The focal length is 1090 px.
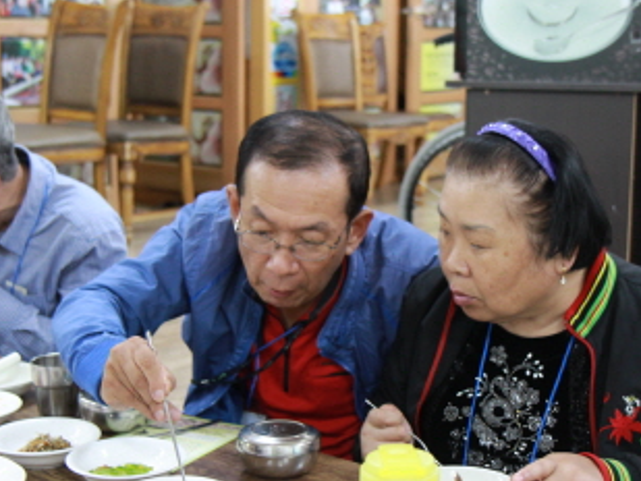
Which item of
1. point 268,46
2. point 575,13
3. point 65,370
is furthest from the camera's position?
point 268,46

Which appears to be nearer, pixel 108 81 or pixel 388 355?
pixel 388 355

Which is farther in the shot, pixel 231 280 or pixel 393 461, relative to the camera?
pixel 231 280

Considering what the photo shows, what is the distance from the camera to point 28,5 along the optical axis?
5617 mm

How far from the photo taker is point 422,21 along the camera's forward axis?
829cm

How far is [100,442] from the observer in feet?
5.27

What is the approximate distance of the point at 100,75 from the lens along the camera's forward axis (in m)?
5.48

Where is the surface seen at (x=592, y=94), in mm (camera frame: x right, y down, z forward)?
(890, -478, 3556)

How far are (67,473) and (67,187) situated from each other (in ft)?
3.29

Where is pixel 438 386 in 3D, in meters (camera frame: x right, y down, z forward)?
(0.19, 0.24, 1.75)

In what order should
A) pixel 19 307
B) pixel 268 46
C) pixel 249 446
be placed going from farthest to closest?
pixel 268 46 > pixel 19 307 > pixel 249 446

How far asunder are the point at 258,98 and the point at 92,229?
470 cm

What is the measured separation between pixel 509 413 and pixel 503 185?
15.1 inches

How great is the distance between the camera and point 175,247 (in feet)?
6.50

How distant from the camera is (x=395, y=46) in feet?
27.1

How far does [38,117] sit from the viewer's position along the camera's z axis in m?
5.80

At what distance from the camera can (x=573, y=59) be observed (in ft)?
11.7

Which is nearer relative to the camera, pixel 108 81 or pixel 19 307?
pixel 19 307

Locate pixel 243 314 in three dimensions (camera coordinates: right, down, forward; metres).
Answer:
(-0.14, 0.13, 1.95)

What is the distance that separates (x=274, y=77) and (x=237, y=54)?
313 mm

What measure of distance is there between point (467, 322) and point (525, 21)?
2171mm

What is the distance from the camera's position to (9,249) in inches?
92.9

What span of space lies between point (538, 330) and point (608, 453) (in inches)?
9.1
